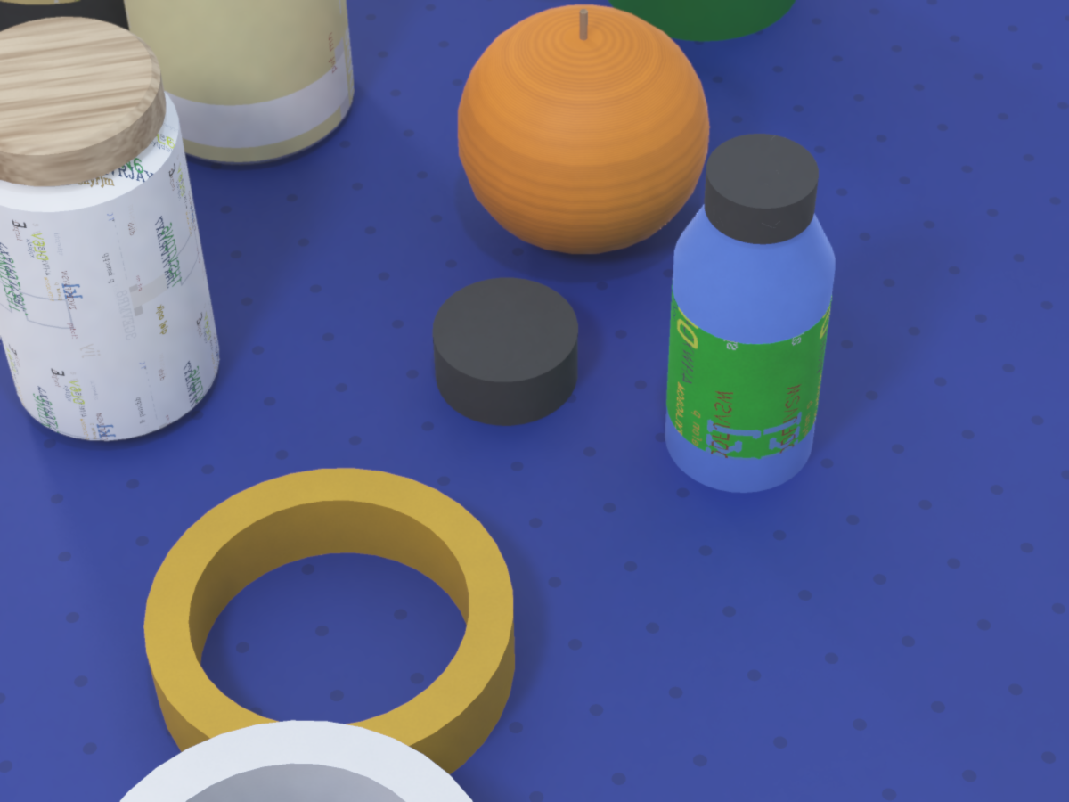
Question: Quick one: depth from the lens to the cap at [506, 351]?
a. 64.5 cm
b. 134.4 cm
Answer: a

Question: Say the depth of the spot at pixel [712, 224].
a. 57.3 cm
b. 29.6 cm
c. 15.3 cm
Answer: a

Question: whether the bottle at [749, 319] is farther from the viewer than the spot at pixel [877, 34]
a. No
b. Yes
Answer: a

